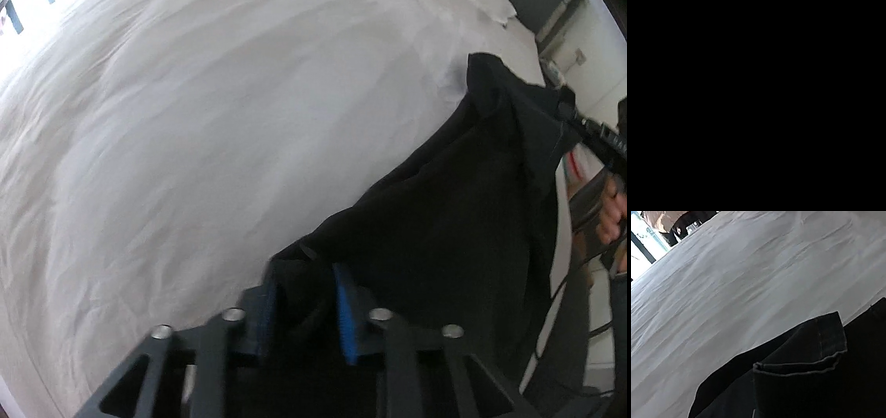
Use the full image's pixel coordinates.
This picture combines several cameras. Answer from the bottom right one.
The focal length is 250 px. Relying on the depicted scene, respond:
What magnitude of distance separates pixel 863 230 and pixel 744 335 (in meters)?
0.31

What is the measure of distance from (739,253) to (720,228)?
20.04 inches

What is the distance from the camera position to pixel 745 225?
870 millimetres

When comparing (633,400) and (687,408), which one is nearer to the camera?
(687,408)

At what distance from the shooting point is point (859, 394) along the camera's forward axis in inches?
7.23

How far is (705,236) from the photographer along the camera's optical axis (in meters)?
1.12

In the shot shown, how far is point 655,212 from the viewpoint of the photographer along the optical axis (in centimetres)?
194.0

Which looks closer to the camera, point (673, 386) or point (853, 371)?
point (853, 371)

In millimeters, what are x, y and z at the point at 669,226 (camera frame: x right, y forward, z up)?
(-798, 2024, 811)

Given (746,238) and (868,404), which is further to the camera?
(746,238)

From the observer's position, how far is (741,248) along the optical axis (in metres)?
0.67

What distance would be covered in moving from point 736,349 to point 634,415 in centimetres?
21.5

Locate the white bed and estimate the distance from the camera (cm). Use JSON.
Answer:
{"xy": [851, 256], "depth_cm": 38.1}

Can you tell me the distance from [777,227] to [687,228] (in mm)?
1702

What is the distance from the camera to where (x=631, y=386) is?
428mm

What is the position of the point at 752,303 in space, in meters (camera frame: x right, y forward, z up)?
(-0.009, 0.411, 0.018)

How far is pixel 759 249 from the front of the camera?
602 mm

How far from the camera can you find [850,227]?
0.47 metres
